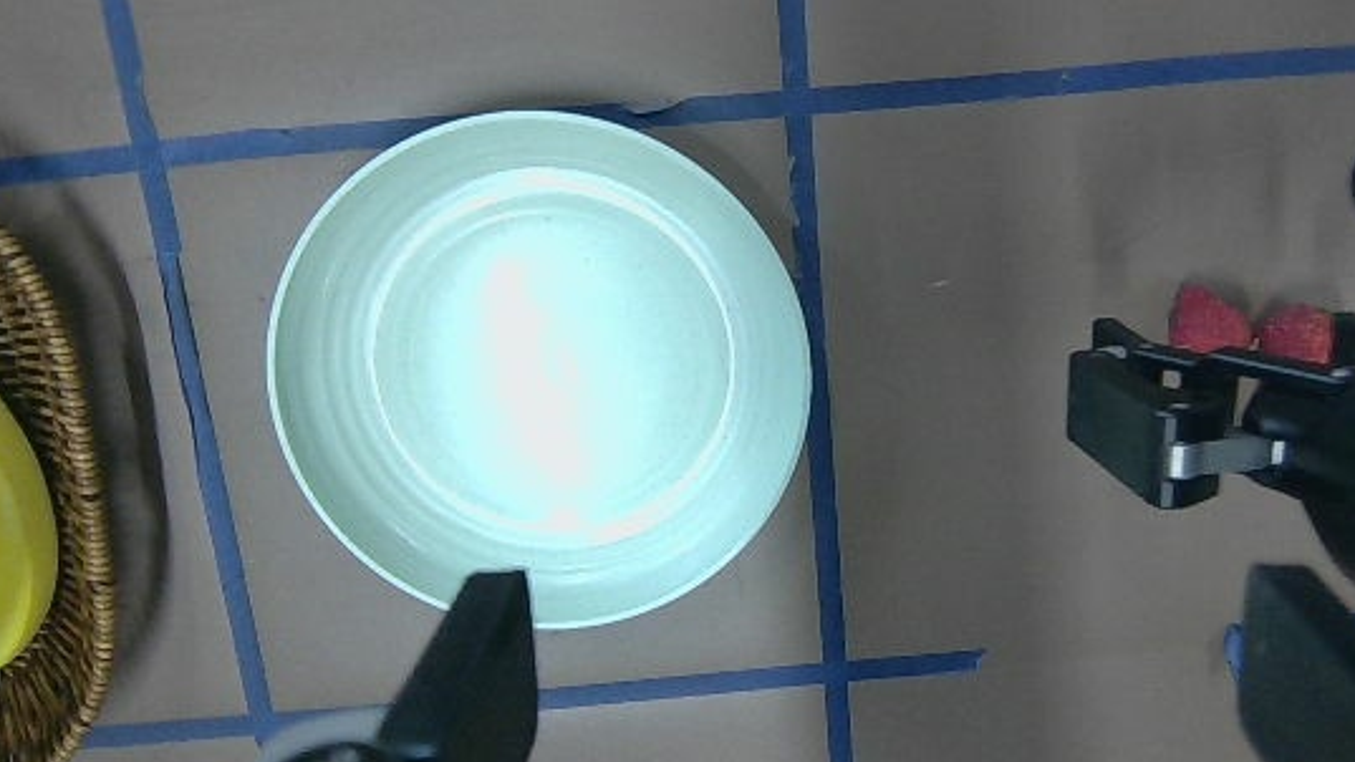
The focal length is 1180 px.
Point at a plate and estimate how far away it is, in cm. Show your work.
Location: (541, 336)
Opposite edges: (274, 310), (802, 423)
Span in pixels = √((802 − 274)² + (423 − 310)²) = 540 px
Real span ≈ 19.7 cm
Depth = focal length × real span ÷ span in pixels = 1180 × 19.7 ÷ 540 = 43.0 cm
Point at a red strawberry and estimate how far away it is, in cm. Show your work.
Location: (1209, 324)
Opposite edges: (1171, 312), (1249, 331)
Span in pixels = √((1249 − 1171)² + (331 − 312)²) = 80 px
Real span ≈ 2.9 cm
Depth = focal length × real span ÷ span in pixels = 1180 × 2.9 ÷ 80 = 42.8 cm
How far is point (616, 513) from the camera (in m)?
0.465
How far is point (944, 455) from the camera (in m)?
0.474
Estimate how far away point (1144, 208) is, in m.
0.453
